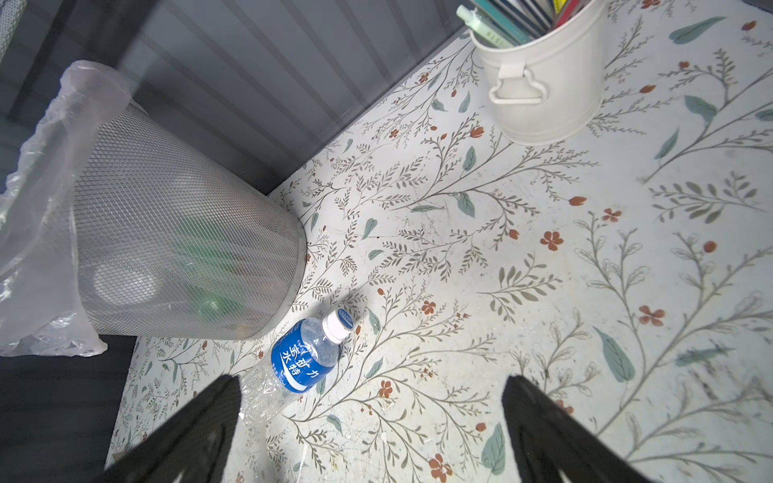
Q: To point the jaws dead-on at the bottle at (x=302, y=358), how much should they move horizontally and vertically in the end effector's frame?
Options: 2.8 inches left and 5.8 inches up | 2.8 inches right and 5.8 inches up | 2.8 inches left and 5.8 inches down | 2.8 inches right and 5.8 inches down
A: 2.8 inches left and 5.8 inches down
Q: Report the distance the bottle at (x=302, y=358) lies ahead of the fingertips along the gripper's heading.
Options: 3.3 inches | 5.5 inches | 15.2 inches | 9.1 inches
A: 5.5 inches
